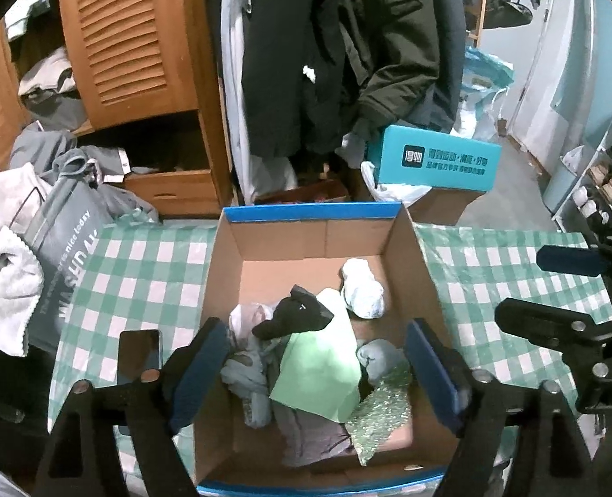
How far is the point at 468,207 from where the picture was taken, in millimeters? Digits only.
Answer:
997
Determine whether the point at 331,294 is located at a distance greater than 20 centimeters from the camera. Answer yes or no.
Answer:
Yes
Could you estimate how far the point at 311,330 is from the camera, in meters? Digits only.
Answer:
0.288
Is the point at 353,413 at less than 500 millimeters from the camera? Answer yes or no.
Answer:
Yes
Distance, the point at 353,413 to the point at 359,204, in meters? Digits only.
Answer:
0.228
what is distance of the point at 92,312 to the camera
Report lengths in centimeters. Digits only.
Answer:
32.8
